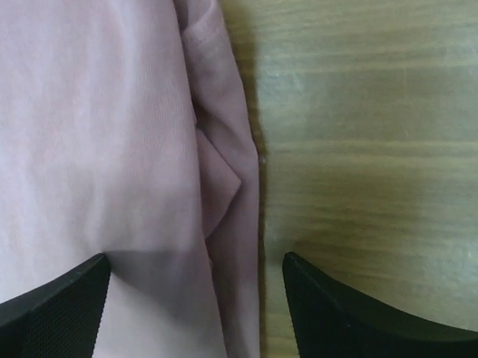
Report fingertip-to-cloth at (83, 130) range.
6.7 centimeters
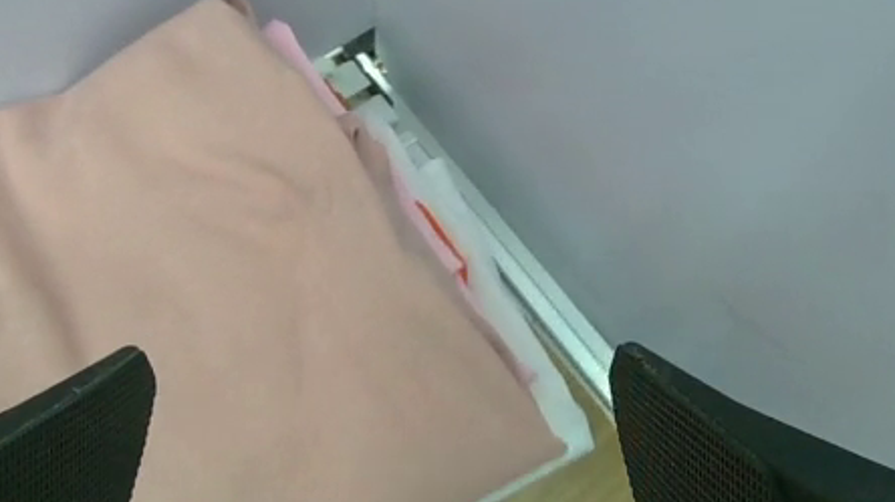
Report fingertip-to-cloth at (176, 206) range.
21.4 centimeters
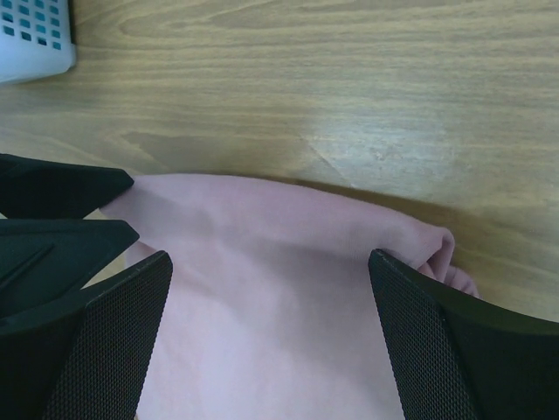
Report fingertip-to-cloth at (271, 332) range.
7.1 centimeters
